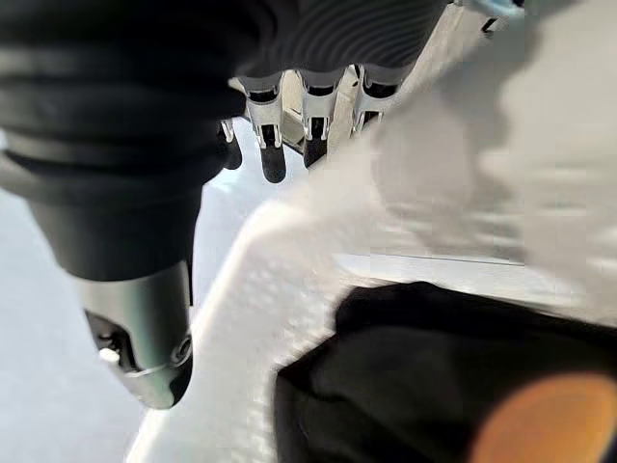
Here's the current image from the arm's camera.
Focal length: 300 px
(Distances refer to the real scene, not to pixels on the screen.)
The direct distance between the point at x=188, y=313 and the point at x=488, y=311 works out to 8.3 cm.
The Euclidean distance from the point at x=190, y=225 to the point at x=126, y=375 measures 4.5 cm.
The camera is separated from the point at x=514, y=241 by 7.9 cm.
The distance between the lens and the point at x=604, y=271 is 7.0 cm.
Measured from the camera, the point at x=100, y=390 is 39.4 cm away.
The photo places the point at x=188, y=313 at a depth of 8.3 cm.
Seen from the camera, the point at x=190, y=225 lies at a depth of 7.0 cm.
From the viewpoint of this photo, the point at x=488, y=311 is 8.5 cm away.
